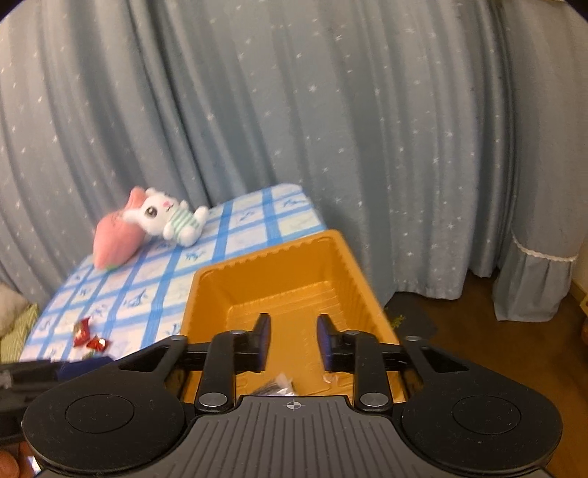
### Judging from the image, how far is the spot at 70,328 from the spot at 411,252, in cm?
approximately 122.8 centimetres

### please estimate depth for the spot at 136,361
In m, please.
approximately 0.071 metres

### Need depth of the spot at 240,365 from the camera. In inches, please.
approximately 3.4 inches

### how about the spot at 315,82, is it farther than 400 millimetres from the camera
yes

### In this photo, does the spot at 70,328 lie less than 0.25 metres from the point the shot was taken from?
no

